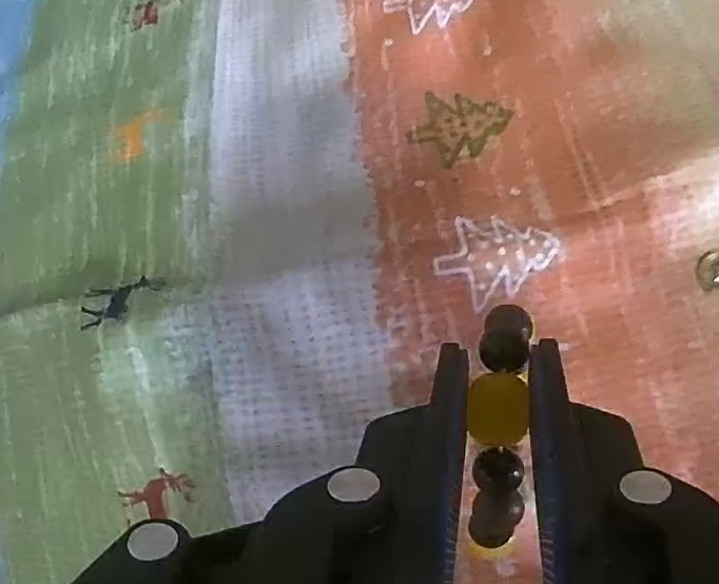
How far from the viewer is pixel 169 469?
8.76 inches

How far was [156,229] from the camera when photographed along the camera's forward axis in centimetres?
25.6

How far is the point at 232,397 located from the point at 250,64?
0.482 ft

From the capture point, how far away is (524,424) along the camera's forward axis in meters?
0.11

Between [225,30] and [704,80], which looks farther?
[225,30]

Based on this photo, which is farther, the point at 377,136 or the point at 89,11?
the point at 89,11

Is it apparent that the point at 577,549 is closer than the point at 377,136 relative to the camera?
Yes

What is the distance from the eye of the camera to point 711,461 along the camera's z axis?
190mm

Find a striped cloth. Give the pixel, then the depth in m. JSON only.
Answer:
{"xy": [275, 103], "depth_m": 0.267}

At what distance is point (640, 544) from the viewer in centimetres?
6.9

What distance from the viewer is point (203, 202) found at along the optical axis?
10.05 inches

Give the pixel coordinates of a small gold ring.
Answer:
(718,269)

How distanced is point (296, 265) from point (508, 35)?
0.14m

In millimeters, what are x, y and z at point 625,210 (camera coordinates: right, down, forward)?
(94, -28, 214)

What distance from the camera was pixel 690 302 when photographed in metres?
0.21

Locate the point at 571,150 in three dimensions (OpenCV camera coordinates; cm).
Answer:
(8.0, -5.4, 23.3)

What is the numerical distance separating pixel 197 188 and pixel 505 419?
0.601 feet

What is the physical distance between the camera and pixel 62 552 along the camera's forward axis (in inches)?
8.73

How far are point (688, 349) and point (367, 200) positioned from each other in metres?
0.13
